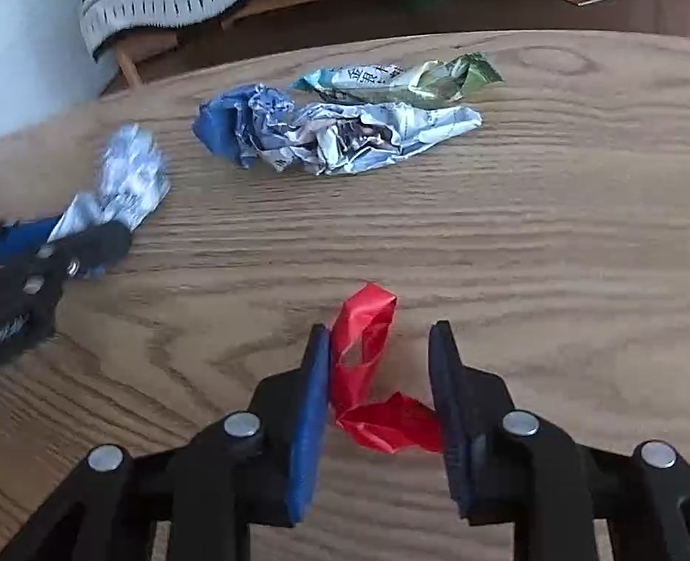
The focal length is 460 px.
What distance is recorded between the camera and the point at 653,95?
0.171 metres

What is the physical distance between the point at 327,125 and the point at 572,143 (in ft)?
0.340

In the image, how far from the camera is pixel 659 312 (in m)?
0.120

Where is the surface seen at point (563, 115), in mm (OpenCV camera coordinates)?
(99, -73, 179)

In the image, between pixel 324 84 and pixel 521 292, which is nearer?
pixel 521 292

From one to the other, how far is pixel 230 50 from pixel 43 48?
0.719 m

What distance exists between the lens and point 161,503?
2.80 inches

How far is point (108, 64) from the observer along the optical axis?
154.7cm

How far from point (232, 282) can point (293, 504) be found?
119mm

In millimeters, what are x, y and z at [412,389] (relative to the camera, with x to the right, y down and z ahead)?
(20, 33, 134)

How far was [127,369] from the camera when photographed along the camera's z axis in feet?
0.545

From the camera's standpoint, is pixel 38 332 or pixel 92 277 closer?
pixel 38 332

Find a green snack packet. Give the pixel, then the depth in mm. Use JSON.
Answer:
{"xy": [401, 80], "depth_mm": 192}

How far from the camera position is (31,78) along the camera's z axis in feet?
3.904

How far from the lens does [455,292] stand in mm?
147

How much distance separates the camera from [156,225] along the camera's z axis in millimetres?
212

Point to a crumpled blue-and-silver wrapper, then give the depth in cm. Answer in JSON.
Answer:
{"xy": [335, 128], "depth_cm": 17.4}

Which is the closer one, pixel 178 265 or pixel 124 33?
pixel 178 265

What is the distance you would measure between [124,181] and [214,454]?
15.4 cm

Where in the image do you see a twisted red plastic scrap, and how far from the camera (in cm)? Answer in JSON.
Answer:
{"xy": [371, 318], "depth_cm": 12.9}
